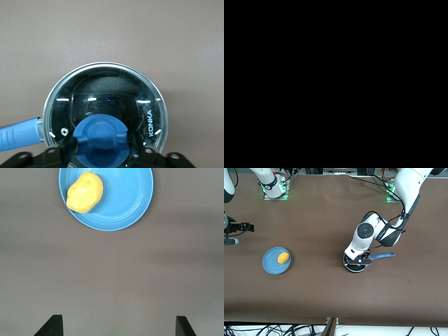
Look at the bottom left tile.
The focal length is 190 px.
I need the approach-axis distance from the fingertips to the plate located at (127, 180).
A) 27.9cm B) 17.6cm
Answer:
A) 27.9cm
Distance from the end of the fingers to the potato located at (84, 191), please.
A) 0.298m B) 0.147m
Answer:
A) 0.298m
